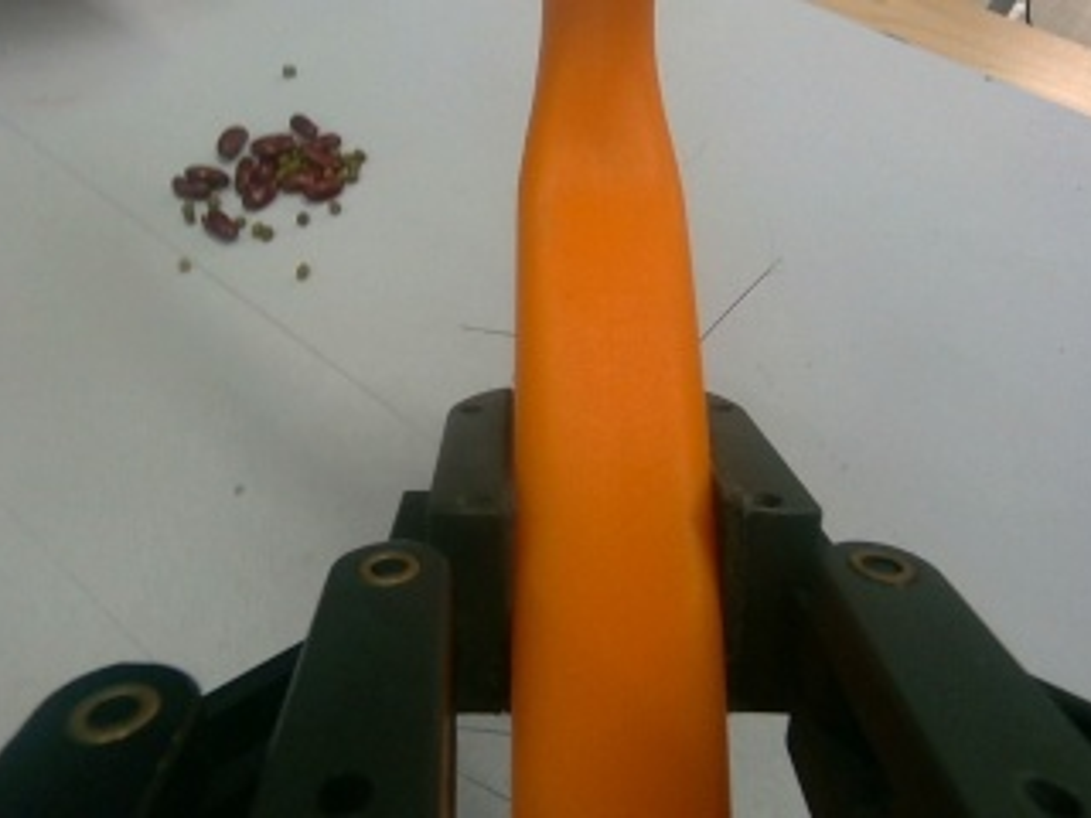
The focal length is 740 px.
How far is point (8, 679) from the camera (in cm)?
17.9
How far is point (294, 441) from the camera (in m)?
0.22
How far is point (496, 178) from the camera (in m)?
0.28
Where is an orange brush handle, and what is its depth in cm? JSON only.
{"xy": [618, 697], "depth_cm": 7.5}
